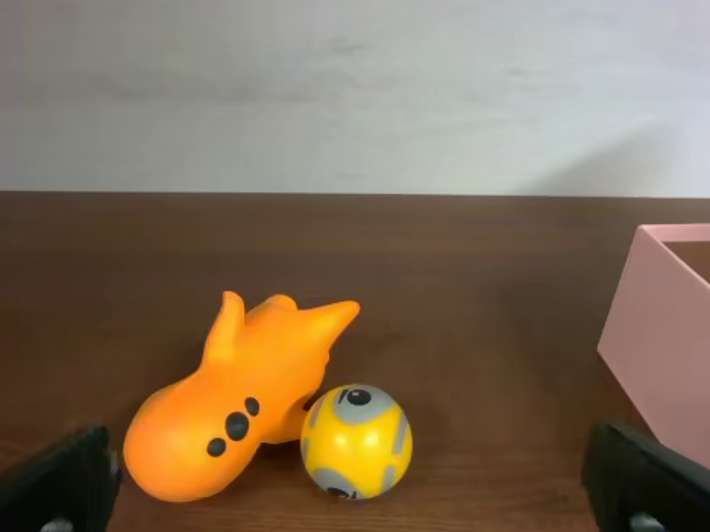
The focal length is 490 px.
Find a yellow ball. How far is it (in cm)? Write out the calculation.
Position in the image: (355, 438)
Endpoints: (356, 385), (356, 499)
Apparent size = 499 − 385 = 114 px
True size ≈ 5.5 cm
Distance from the camera = focal length × true size ÷ apparent size = 490 × 5.5 ÷ 114 = 23.6 cm
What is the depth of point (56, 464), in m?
0.08
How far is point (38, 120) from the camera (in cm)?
58.9
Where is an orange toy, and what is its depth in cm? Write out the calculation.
Position in the image: (229, 409)
Endpoints: (162, 499), (301, 311)
Apparent size = √((301 − 162)² + (499 − 311)²) = 234 px
True size ≈ 12.6 cm
Distance from the camera = focal length × true size ÷ apparent size = 490 × 12.6 ÷ 234 = 26.4 cm
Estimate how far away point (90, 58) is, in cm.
54.9
